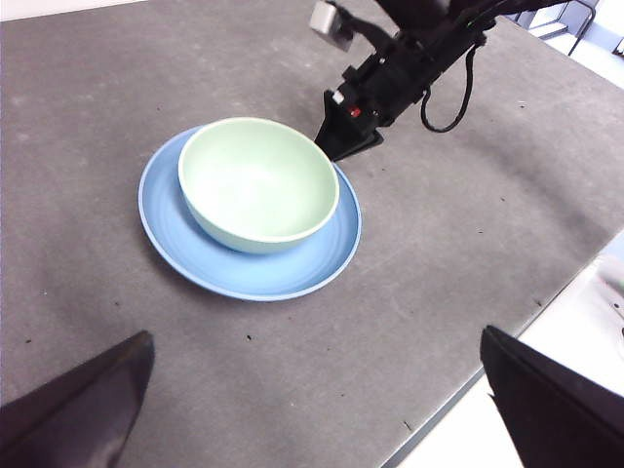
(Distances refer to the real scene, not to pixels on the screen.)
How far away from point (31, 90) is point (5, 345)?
1.189 ft

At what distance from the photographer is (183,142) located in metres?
0.46

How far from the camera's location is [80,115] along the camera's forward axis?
555 millimetres

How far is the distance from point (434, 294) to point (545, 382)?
1.291 feet

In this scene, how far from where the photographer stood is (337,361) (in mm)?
407

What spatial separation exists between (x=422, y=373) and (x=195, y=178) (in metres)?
0.28

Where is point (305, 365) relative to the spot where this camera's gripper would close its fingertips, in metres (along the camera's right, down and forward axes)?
(-0.013, 0.088, 0.275)

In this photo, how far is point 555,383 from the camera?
8.8 cm

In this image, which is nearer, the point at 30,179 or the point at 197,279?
the point at 197,279

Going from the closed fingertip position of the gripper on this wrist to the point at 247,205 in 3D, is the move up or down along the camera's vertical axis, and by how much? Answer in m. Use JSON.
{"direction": "up", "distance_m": 0.060}

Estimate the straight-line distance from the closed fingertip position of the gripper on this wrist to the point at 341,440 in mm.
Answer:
279

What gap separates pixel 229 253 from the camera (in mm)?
426

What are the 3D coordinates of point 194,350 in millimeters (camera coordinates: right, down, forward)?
(-109, 102, 388)

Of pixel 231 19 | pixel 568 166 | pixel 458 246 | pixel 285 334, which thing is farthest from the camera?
pixel 231 19

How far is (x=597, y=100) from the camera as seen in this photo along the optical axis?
0.82 m

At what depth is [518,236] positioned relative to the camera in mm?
556

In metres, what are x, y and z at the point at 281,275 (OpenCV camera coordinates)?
(-0.037, 0.040, 0.426)

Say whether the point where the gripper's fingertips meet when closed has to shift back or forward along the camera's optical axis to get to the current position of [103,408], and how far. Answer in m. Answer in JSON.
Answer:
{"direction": "back", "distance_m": 0.025}

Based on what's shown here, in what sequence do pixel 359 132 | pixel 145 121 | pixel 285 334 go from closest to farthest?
pixel 285 334, pixel 359 132, pixel 145 121

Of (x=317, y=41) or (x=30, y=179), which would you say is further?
(x=317, y=41)

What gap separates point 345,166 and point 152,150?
0.24 metres

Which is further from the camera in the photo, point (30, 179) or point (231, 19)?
point (231, 19)

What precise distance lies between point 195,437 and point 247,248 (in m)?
0.16

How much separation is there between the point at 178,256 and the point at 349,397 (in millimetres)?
198

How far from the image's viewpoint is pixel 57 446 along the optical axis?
3.30 inches

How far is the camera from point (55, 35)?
2.141ft

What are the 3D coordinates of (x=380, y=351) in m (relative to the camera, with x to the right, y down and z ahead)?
(0.058, 0.111, 0.420)
